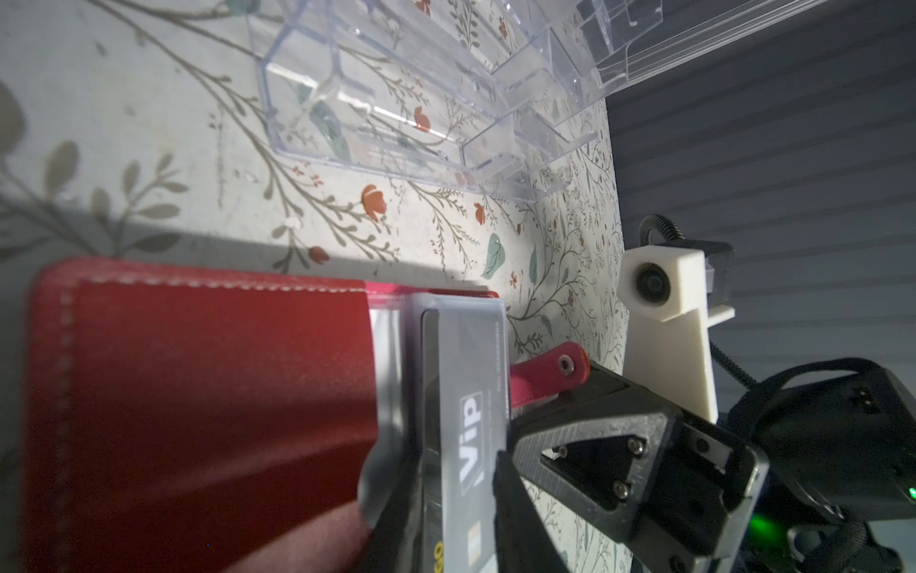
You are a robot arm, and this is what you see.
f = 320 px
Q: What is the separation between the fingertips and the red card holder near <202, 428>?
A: around 65 millimeters
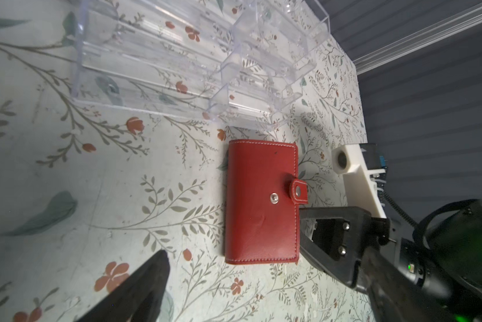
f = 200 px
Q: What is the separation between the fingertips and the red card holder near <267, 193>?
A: around 87 millimeters
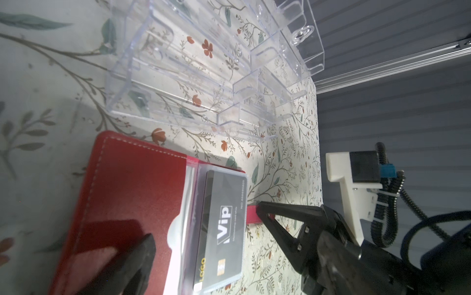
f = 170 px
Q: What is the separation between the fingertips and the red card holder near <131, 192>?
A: around 63 millimeters
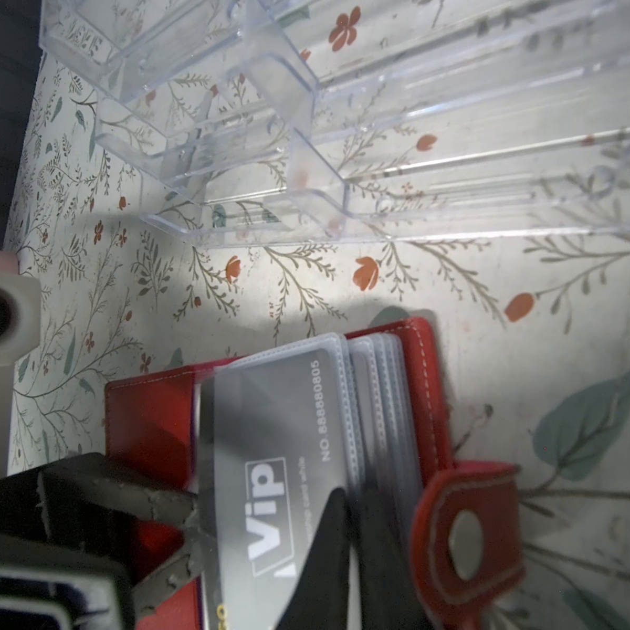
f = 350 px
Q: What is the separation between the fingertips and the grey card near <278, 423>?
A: around 32 millimeters
